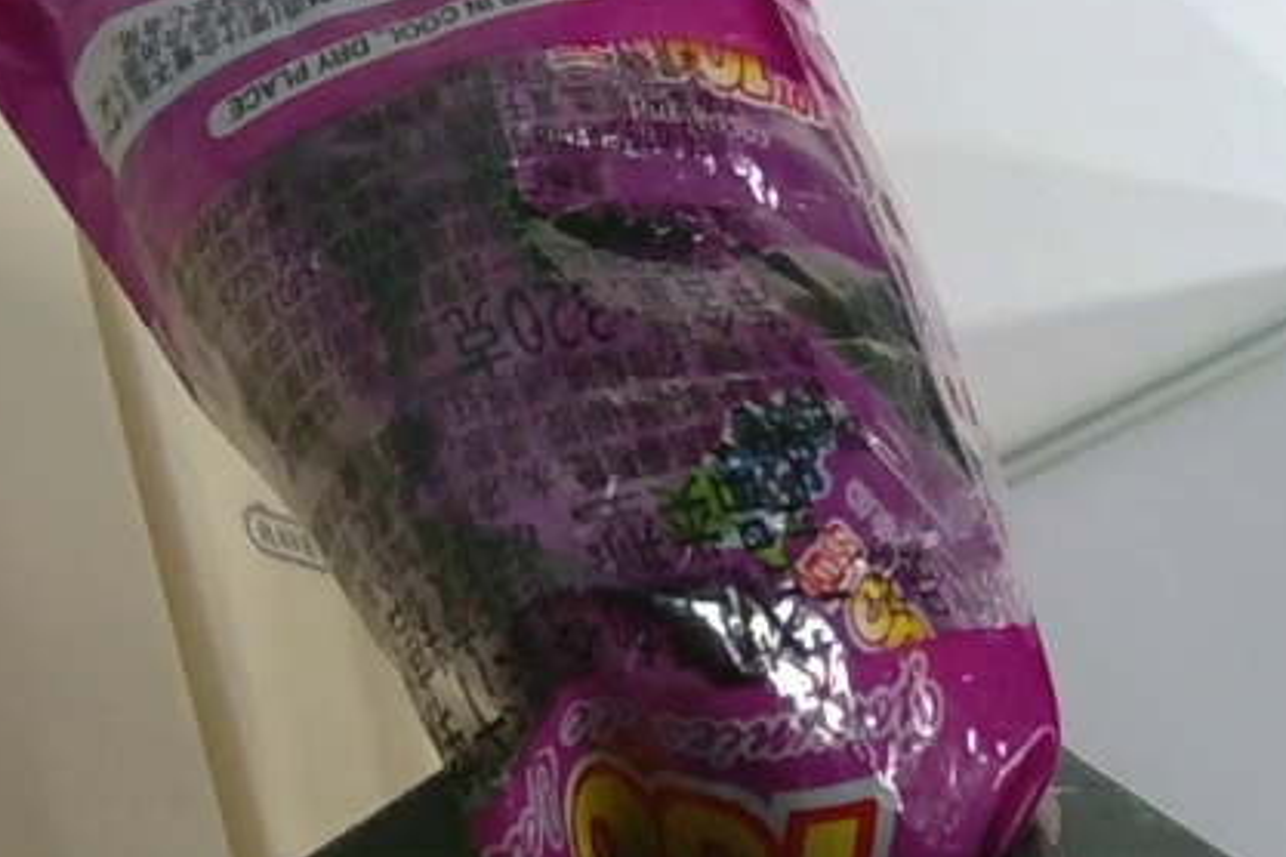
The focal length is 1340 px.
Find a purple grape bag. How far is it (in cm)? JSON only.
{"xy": [387, 29], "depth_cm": 9.9}
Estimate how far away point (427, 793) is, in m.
0.096
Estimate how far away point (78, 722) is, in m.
0.194
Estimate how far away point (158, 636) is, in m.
0.218
